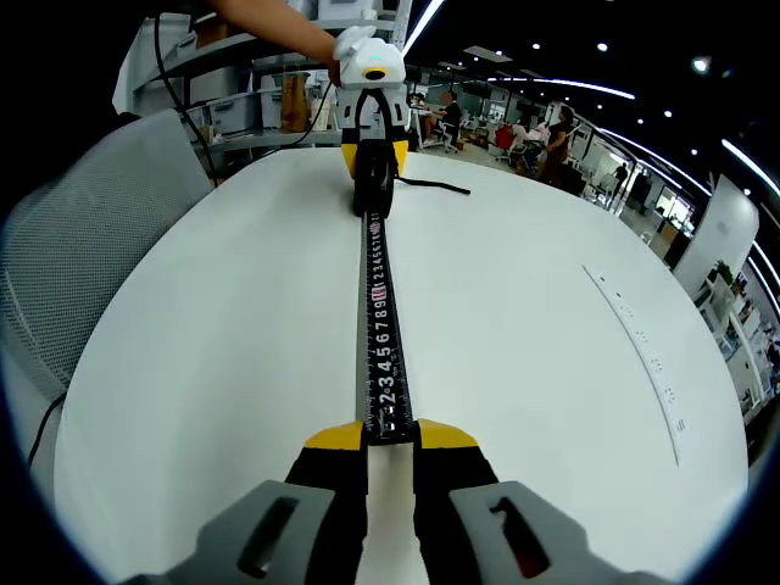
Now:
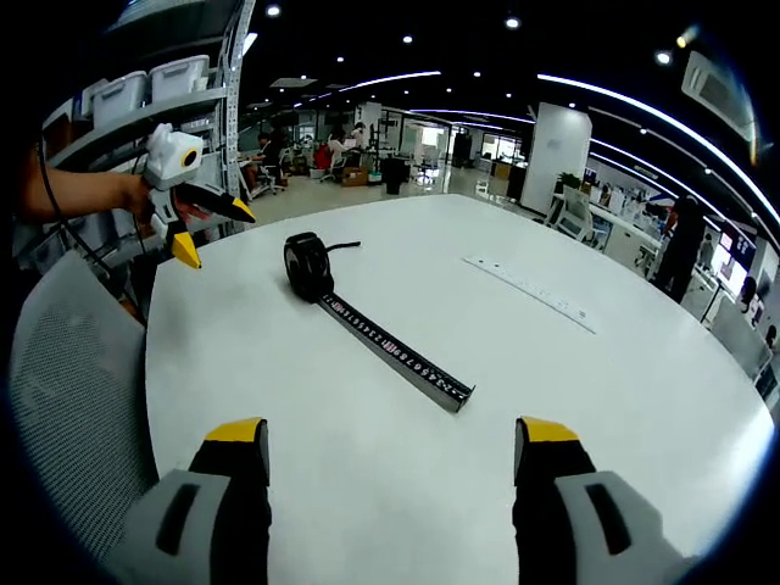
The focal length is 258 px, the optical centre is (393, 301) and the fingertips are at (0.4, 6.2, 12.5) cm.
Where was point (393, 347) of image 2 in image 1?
[381, 296]
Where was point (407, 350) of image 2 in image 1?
[392, 308]
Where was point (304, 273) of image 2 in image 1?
[363, 177]
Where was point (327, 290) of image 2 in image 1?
[380, 208]
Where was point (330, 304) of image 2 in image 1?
[371, 222]
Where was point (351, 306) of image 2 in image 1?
[385, 233]
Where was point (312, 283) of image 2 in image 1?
[368, 194]
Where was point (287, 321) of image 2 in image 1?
[322, 223]
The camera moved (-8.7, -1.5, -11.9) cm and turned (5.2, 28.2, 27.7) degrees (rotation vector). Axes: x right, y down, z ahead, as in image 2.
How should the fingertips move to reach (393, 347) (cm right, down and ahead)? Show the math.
Same point in image 1: (381, 296)
Lens distortion: small
Corrected for the turn = (381, 296) rotated by (-5.2, -28.2, -27.7) degrees = (249, 361)
Disparity in x = 249 - 393 = -144 px
Pixels from centre = 249 - 393 = -144 px
Depth = (focal length · move right - pixels from centre · move ahead) / disparity = (258 · (-8.7) - (-144) · (-11.9)) / (-144) = (-2244.6 - 1713.6) / (-144) = -3958.2 / (-144) = 27.5 cm
Right of the camera ≈ -0.1 cm
Down from the camera ≈ 5.0 cm
From the fingertips = (right, down, depth) - fingertips = (-0.1, 5.0, 27.5) - (0.4, 6.2, 12.5) = (-0.5, -1.2, 15.0) cm
Would closing now pinch that exact spot? no
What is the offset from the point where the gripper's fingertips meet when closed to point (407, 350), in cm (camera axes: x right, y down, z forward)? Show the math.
Same point in image 1: (392, 308)
Lens distortion: small
Corrected for the turn = (392, 308) rotated by (-5.2, -28.2, -27.7) degrees = (269, 367)
Disparity in x = 269 - 407 = -138 px
Pixels from centre = 269 - 393 = -124 px
Depth = (focal length · move right - pixels from centre · move ahead) / disparity = (258 · (-8.7) - (-124) · (-11.9)) / (-138) = (-2244.6 - 1475.6) / (-138) = -3720.2 / (-138) = 27.0 cm
Right of the camera = (x - centre x) · depth / focal length = (407 - 393) · 27.0 / 258 = 1.5 cm
Down from the camera = (y - centre y) · depth / focal length = (350 - 301) · 27.0 / 258 = 5.1 cm
From the fingertips = (right, down, depth) - fingertips = (1.5, 5.1, 27.0) - (0.4, 6.2, 12.5) = (1.1, -1.1, 14.5) cm
Would closing now pinch that exact spot? no
